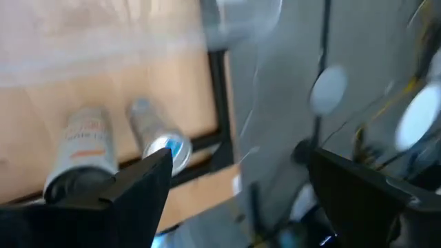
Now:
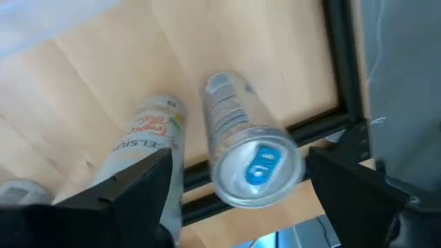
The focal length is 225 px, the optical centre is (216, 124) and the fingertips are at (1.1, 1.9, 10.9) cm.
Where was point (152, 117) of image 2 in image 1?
[92, 121]
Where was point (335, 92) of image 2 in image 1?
[216, 121]
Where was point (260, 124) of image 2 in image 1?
[172, 128]
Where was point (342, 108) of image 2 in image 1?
[219, 131]
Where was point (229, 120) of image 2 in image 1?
[152, 126]
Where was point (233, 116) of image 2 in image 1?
[155, 124]
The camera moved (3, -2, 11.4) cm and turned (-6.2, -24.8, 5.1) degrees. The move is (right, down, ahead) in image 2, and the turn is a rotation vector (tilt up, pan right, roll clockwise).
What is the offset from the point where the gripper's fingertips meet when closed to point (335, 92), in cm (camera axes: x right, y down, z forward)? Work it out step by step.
In image 1: (216, 121)
Lens distortion: small, but the shift is too small to rely on once the turn is undone
Estimated depth ≈ 26.5 cm
Right of the camera = (x − centre x) × depth / focal length = (335 − 216) × 26.5 / 225 = 14.0 cm
Down from the camera = (y − centre y) × depth / focal length = (92 − 124) × 26.5 / 225 = -3.8 cm
From the fingertips = (right, down, depth) − fingertips = (14.0, -3.8, 26.5) − (1.1, 1.9, 10.9) = (12.9, -5.7, 15.6) cm
Is that point where the fingertips would close? no
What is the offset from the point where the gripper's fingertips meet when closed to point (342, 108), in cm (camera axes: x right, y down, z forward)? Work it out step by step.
In image 1: (219, 131)
Lens distortion: small, but the shift is too small to rely on once the turn is undone
Estimated depth ≈ 26.2 cm
Right of the camera = (x − centre x) × depth / focal length = (342 − 216) × 26.2 / 225 = 14.7 cm
Down from the camera = (y − centre y) × depth / focal length = (108 − 124) × 26.2 / 225 = -1.9 cm
From the fingertips = (right, down, depth) − fingertips = (14.7, -1.9, 26.2) − (1.1, 1.9, 10.9) = (13.6, -3.8, 15.3) cm
Is that point where the fingertips would close? no
